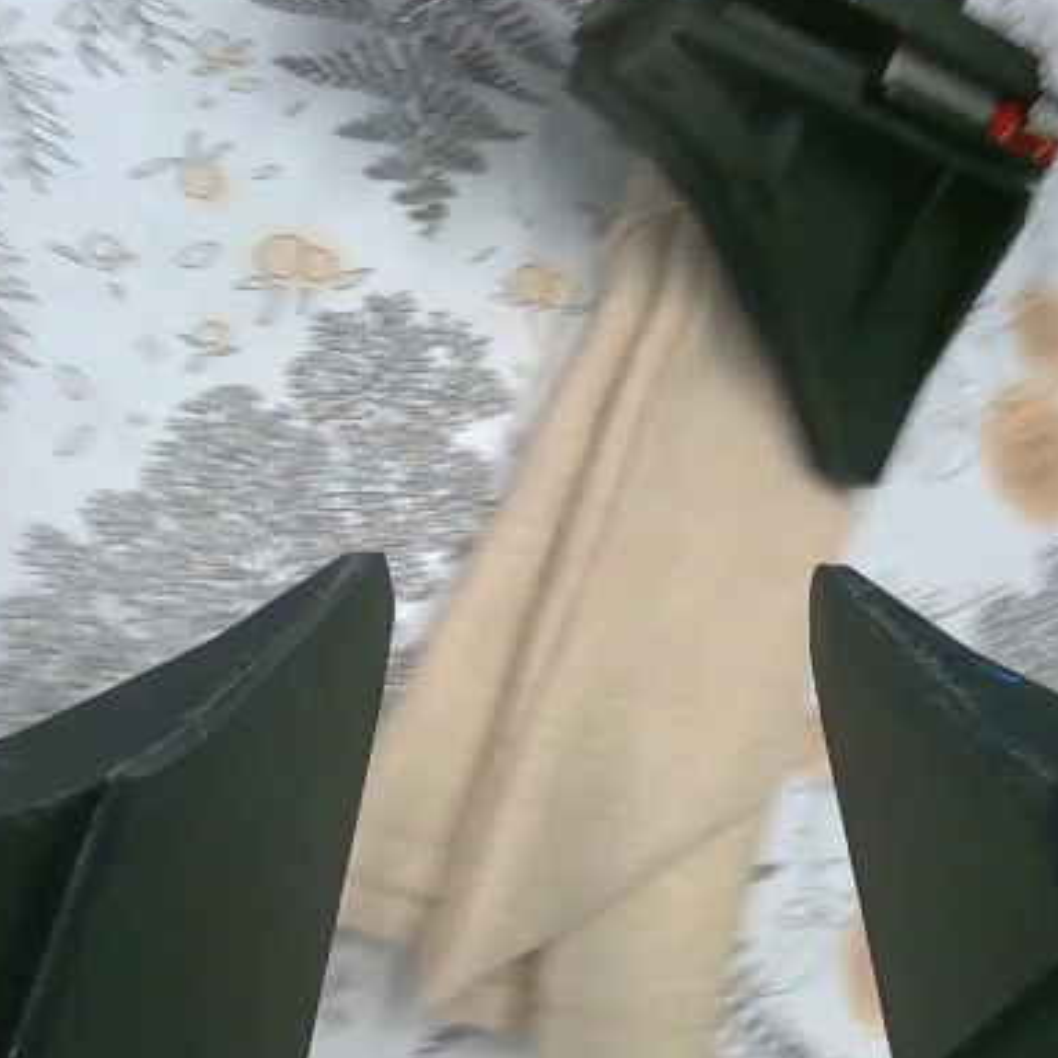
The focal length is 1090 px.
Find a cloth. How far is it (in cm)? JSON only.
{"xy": [606, 700], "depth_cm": 24.9}
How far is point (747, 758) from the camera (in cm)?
26.0
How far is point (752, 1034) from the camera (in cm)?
24.9
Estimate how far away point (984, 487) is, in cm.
31.3
